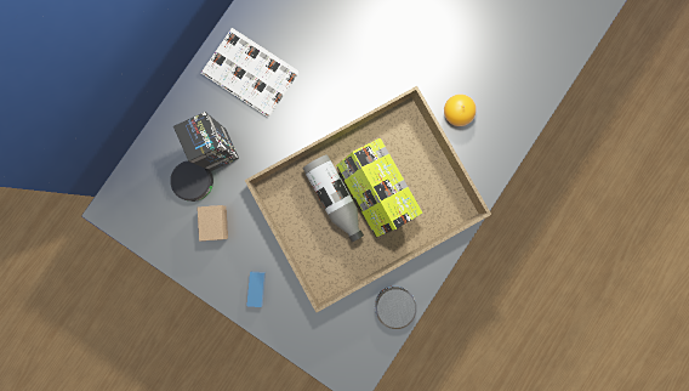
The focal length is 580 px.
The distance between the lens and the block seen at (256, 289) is 1.2 m.
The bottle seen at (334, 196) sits 1.2 m from the camera.
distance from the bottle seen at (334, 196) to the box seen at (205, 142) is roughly 0.3 m
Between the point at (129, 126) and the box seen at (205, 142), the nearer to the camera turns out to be the box seen at (205, 142).
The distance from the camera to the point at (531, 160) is 2.1 m.
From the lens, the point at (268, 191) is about 1.2 m away.
